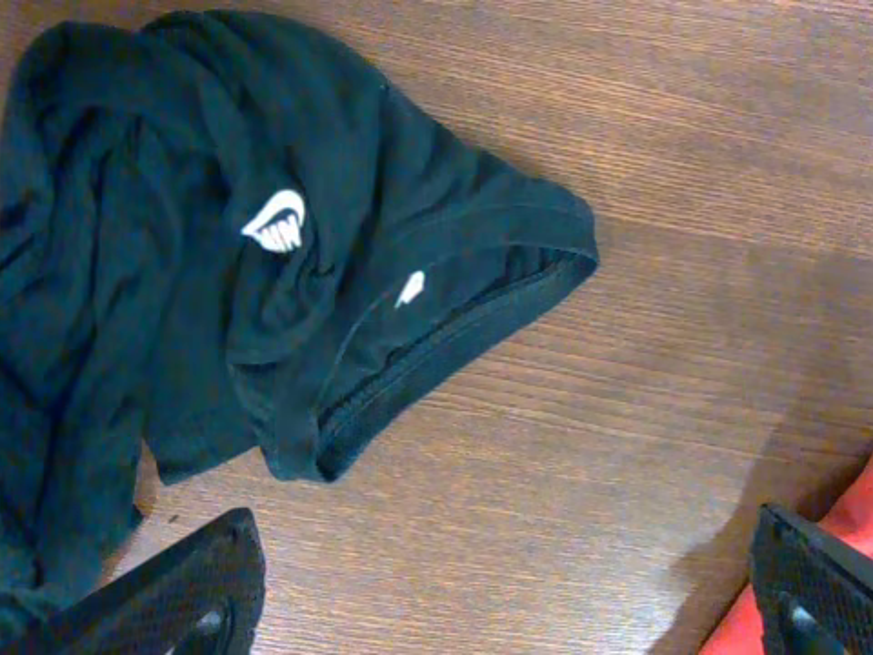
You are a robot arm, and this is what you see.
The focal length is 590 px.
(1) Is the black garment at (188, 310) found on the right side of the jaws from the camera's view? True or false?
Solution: False
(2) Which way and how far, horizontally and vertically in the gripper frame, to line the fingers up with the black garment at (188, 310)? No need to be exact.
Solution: 15 centimeters left, 4 centimeters down
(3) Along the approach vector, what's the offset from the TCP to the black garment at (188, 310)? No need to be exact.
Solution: 17 centimeters
